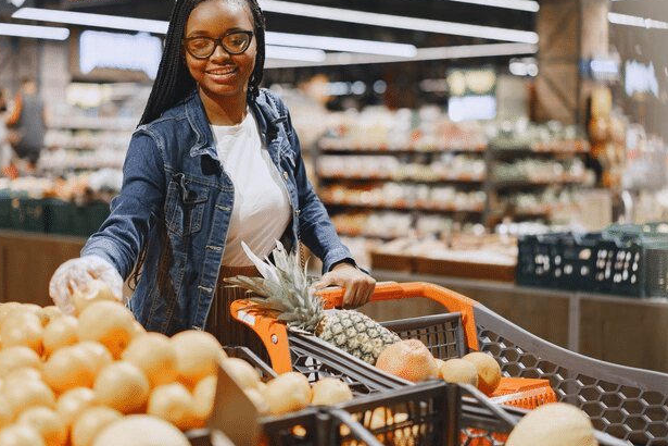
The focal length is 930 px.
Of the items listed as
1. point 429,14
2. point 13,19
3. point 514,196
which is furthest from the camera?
point 429,14

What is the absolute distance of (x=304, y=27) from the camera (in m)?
24.0

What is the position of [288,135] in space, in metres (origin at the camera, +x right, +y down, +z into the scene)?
(-0.14, -0.26, 2.78)

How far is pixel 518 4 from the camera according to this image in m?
16.2

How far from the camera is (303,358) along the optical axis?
2.08 m

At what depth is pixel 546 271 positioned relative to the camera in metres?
4.94

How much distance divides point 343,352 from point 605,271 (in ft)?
10.3

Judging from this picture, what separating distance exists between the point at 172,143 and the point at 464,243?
4.47 m

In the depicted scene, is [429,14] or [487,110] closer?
[487,110]

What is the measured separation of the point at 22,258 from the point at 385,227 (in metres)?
4.73

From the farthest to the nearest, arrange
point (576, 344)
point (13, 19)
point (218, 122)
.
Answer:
point (13, 19)
point (576, 344)
point (218, 122)

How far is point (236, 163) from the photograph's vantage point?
2.57m

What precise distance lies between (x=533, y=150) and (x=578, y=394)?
8.36m

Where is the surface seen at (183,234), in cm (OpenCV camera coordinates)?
(-40, 3, 246)

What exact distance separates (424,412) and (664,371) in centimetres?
329

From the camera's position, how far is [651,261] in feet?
15.0

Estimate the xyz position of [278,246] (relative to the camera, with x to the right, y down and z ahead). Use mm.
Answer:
(-138, 58, 2312)

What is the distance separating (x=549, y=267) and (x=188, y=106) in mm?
2897

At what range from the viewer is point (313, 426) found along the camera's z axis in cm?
141

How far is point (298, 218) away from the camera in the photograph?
2.74 m

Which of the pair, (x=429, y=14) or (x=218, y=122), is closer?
(x=218, y=122)

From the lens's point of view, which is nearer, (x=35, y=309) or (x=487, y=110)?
(x=35, y=309)

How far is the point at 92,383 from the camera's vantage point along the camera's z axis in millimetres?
1485
